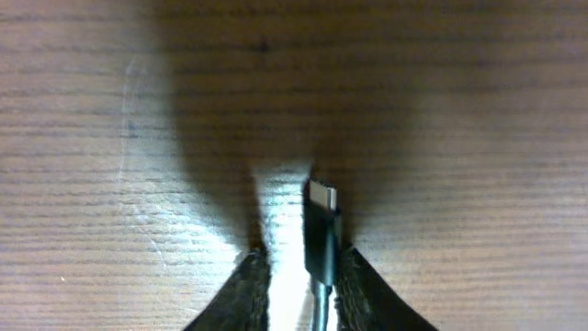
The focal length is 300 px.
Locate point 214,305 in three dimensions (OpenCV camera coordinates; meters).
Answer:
(-0.017, 0.031, 0.064)

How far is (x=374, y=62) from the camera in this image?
67 millimetres

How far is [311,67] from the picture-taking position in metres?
0.07

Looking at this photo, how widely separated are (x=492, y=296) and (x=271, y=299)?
0.261 ft

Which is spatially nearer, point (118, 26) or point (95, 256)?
point (118, 26)

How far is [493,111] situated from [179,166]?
81 mm

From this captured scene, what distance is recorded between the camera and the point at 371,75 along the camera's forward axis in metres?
0.07

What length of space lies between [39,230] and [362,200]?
0.315ft

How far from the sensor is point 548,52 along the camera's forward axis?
6.7 centimetres

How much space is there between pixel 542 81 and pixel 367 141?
43mm

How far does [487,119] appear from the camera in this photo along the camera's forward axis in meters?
0.07

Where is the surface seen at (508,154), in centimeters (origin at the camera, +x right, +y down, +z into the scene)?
(5.8, -0.3, 7.9)

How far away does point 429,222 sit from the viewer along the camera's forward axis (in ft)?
0.29

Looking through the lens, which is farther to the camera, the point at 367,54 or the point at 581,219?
the point at 581,219

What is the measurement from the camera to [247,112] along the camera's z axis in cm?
7.2

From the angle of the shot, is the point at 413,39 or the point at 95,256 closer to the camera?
the point at 413,39

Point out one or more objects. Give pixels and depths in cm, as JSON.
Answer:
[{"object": "charger", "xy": [321, 229], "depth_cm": 8.3}]

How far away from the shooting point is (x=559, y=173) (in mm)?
82
